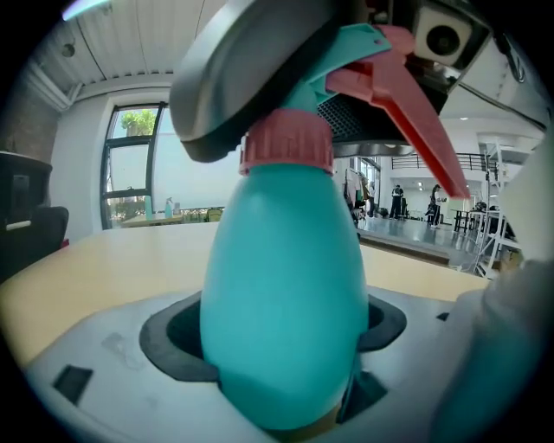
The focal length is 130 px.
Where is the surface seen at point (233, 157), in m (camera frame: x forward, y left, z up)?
(2.260, 0.883, 1.204)

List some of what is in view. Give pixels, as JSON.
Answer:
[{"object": "teal spray bottle", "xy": [281, 295]}, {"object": "pink collar", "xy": [287, 143]}]

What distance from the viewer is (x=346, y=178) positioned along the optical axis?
3260mm

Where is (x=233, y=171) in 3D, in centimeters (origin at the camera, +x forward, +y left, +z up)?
(230.9, 88.1, 93.8)

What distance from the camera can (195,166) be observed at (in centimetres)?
194.8

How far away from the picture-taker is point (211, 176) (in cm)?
212.5

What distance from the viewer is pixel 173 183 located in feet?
5.919

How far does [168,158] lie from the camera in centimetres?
167.7

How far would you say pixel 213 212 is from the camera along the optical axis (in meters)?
1.983

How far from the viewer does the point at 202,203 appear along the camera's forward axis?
212.3 centimetres

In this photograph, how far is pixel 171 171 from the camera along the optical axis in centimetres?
175.4
